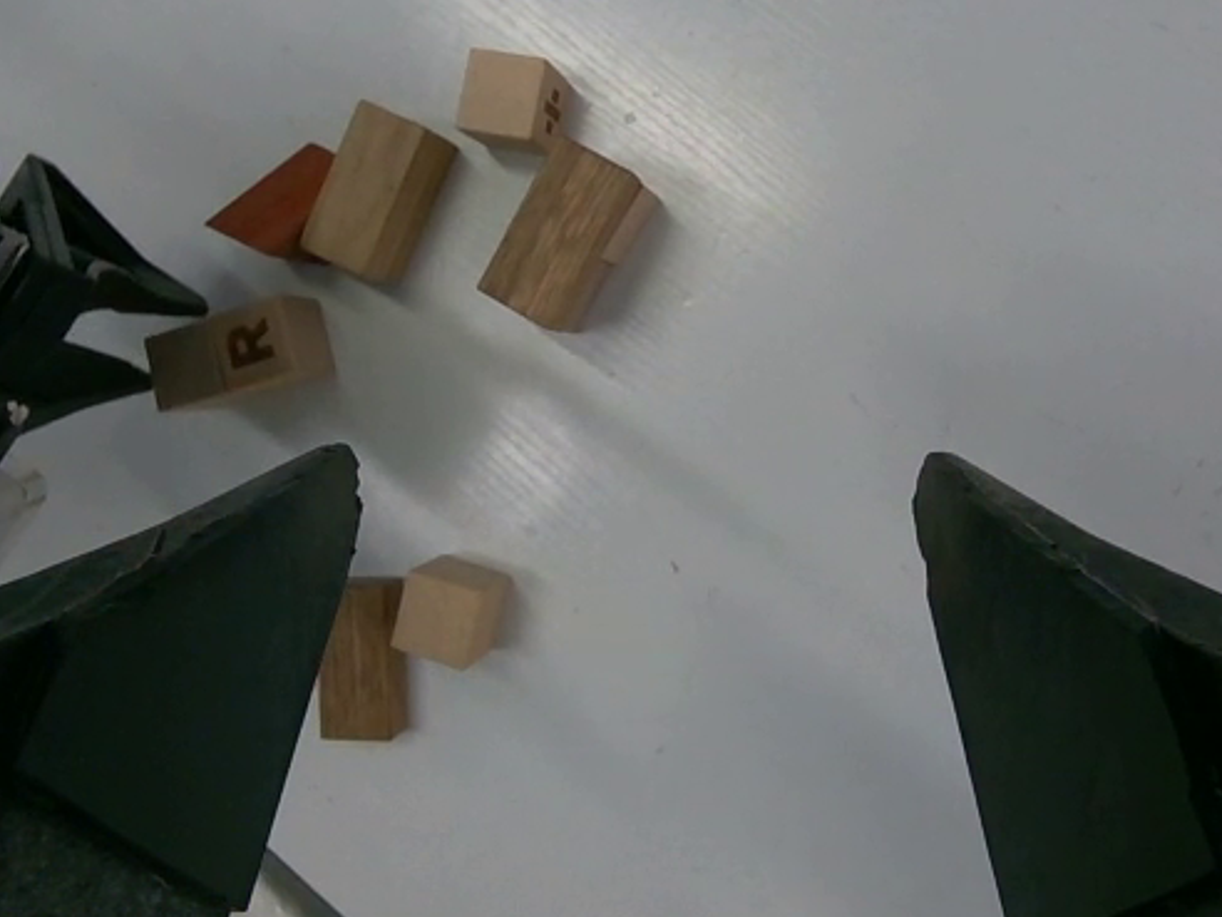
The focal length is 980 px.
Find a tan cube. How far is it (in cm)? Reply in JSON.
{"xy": [453, 605], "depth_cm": 34.7}
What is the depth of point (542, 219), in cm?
32.8
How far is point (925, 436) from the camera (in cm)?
34.7
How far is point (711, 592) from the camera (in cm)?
35.9
